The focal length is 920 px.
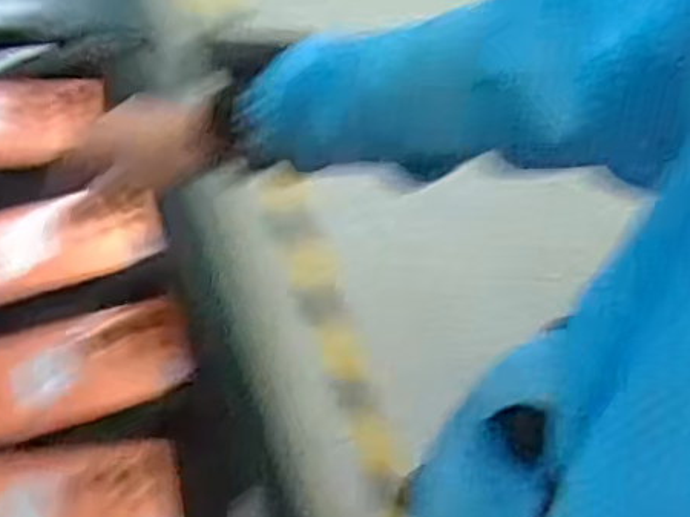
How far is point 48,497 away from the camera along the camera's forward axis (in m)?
0.643

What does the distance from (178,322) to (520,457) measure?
28.7 cm

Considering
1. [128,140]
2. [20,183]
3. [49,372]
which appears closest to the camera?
[128,140]

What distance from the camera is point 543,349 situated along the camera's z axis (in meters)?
0.654

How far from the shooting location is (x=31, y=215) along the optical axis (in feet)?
2.497

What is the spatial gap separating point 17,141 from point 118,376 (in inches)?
9.10

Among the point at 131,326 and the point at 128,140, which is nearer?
the point at 128,140

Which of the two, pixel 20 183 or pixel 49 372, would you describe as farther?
pixel 20 183

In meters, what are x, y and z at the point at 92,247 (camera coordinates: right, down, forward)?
(-0.214, -0.009, 0.763)

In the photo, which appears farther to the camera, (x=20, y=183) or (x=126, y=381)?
(x=20, y=183)

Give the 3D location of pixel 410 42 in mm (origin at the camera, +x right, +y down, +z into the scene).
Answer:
(35, -120, 524)

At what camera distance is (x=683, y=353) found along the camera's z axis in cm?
44.9

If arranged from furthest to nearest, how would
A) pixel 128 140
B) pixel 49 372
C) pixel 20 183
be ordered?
pixel 20 183, pixel 49 372, pixel 128 140

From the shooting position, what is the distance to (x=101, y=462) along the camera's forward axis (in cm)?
66.7

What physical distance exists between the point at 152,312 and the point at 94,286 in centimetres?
6.5

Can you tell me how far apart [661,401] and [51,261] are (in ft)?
1.643

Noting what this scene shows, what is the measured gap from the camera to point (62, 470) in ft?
2.157

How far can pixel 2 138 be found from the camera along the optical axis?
77.5 cm

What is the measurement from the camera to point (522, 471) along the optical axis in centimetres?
58.1

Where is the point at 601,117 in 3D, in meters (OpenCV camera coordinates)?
(0.127, -0.072, 0.491)

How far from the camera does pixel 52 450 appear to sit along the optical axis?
66.9 centimetres

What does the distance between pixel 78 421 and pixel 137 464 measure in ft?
0.188

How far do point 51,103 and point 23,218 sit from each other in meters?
0.112
